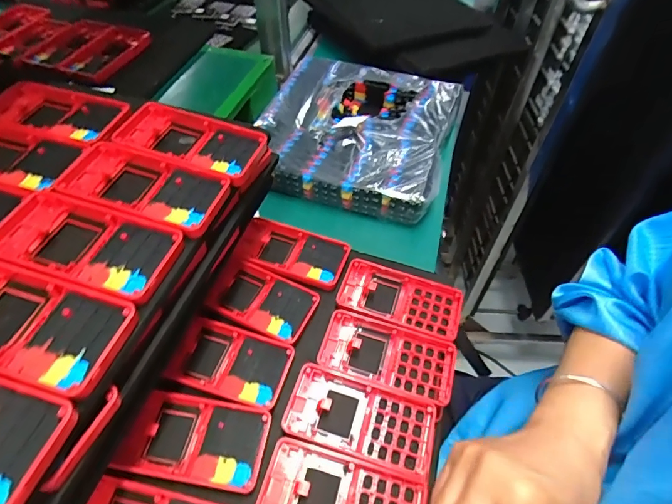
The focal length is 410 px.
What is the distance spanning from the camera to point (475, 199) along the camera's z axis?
1160 mm

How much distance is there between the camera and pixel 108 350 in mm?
250

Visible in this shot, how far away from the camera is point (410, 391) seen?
14.73 inches

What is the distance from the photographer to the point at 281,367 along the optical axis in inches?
14.86

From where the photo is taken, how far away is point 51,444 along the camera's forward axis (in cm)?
21.7

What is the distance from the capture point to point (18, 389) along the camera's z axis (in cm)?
22.8

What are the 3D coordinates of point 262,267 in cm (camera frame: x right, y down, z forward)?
(-7.9, 1.7, 44.3)

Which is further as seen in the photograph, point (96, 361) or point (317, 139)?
point (317, 139)

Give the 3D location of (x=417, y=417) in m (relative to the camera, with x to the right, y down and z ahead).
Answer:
(0.072, 0.146, 0.366)

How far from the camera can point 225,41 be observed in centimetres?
85.9

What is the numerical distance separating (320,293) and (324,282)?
0.039 feet

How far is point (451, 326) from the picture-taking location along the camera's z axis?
0.419 meters

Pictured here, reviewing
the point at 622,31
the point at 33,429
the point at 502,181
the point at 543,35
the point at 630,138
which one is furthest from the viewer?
the point at 502,181

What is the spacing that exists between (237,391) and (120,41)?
54.0 cm

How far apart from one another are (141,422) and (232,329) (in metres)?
0.106

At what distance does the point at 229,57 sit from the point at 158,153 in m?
0.331

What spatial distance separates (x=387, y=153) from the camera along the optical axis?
0.578m

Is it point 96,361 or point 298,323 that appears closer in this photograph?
point 96,361

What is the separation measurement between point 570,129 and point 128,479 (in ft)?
2.373

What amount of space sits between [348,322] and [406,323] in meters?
0.057

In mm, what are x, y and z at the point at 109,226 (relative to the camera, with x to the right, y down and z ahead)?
(-169, -19, 310)

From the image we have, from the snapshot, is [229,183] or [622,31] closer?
[229,183]

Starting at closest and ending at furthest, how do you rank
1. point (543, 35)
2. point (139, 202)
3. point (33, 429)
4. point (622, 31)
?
point (33, 429)
point (139, 202)
point (622, 31)
point (543, 35)
